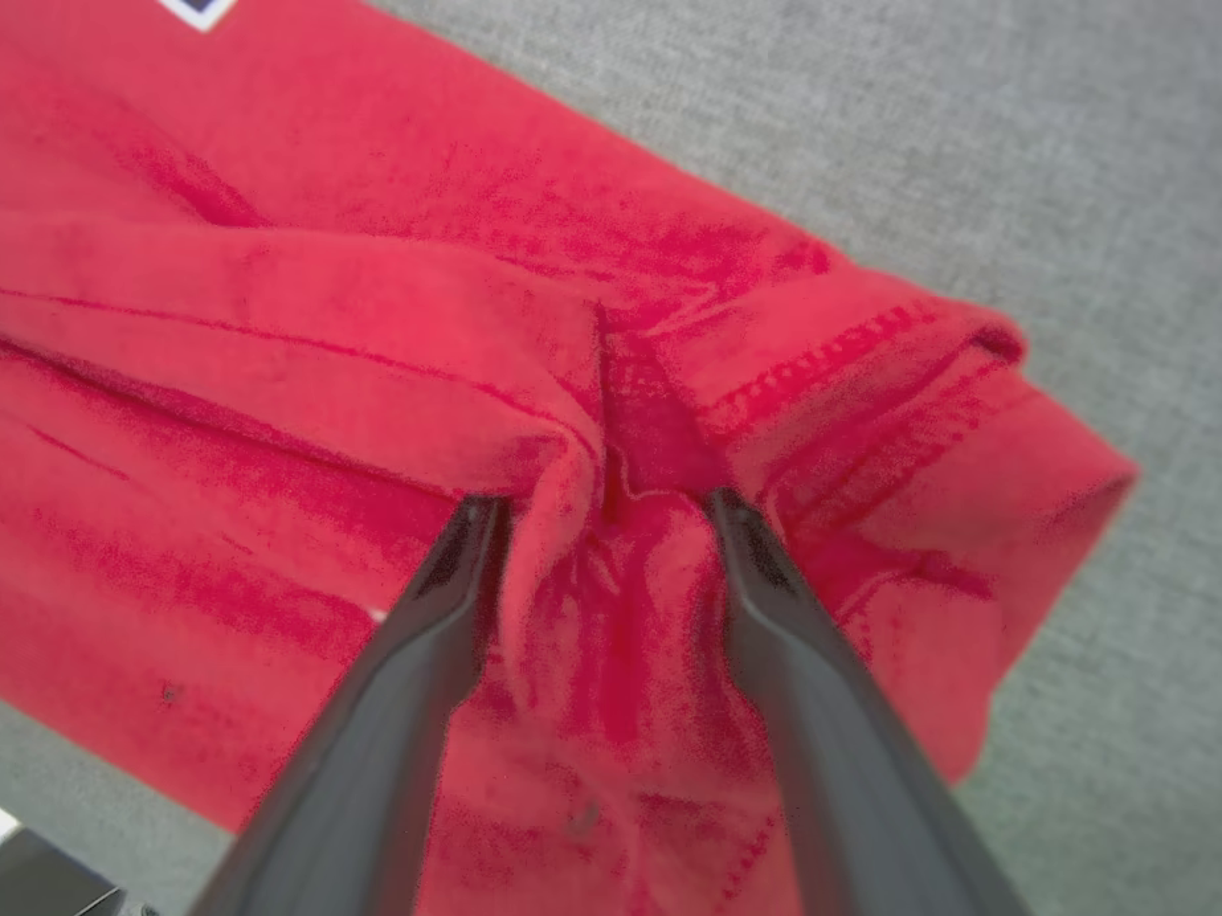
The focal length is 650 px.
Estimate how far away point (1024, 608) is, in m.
0.10
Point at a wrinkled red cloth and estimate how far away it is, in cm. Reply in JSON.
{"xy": [224, 289], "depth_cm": 10.3}
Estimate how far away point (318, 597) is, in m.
0.11
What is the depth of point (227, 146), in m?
0.11
